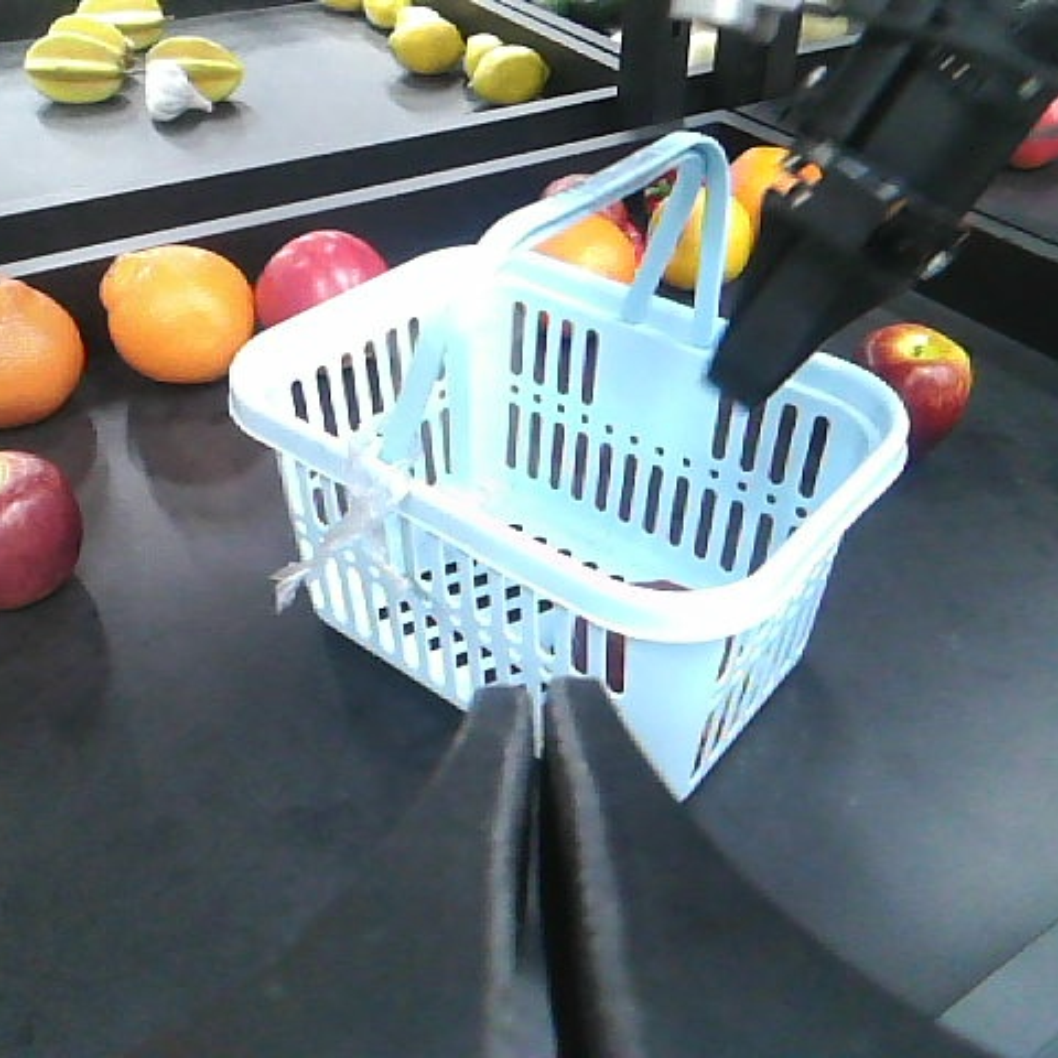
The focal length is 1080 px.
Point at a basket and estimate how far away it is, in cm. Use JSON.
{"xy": [532, 501], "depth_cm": 65.2}
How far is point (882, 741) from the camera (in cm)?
52.0
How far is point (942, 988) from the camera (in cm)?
42.5
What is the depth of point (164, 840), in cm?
47.1
